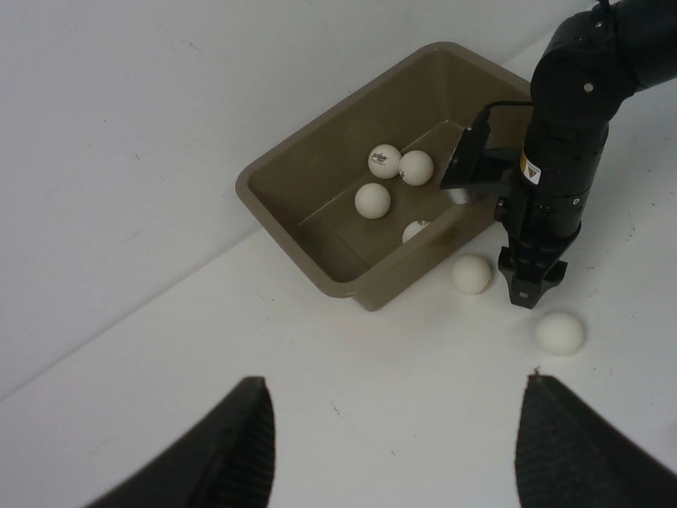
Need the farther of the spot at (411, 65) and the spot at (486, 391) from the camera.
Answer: The spot at (411, 65)
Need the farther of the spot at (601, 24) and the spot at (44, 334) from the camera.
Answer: The spot at (44, 334)
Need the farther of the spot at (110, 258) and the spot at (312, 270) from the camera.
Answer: The spot at (110, 258)
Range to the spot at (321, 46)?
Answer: 66.7 cm
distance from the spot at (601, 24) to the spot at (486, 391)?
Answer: 32.2 cm
